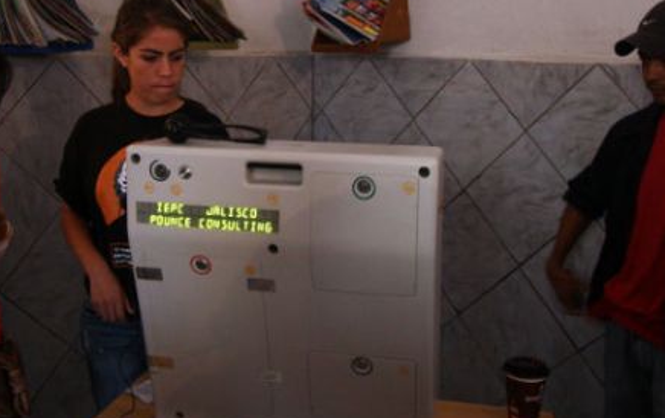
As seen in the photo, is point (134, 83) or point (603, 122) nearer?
point (134, 83)

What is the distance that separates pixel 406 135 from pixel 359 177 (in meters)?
1.79

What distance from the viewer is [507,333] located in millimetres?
2848

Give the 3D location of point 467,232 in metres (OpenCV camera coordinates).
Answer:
(0.48, 0.08, 2.86)

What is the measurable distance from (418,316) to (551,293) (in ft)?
5.56

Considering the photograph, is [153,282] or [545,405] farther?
[545,405]

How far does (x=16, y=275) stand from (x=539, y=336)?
1763 millimetres

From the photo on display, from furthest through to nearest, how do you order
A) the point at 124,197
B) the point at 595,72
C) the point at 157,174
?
the point at 595,72
the point at 124,197
the point at 157,174

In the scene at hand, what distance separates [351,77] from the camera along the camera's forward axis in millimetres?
3011

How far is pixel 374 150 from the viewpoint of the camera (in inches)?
48.7

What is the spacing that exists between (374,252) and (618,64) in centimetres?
173

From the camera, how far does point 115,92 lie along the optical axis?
2162 millimetres

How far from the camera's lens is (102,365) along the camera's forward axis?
1.98 metres

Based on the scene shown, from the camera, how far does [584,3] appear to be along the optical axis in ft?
8.70

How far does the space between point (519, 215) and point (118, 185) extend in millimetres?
1429

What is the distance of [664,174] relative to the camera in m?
2.07

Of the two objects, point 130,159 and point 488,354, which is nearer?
point 130,159

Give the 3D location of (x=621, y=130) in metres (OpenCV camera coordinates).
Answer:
(0.80, -0.22, 2.24)

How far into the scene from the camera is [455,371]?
2941 millimetres

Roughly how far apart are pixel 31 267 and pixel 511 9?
71.6 inches

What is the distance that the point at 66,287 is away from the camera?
8.99 ft

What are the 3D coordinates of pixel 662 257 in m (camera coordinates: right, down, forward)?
(0.84, 0.12, 2.06)

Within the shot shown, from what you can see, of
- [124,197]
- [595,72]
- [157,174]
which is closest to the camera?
[157,174]
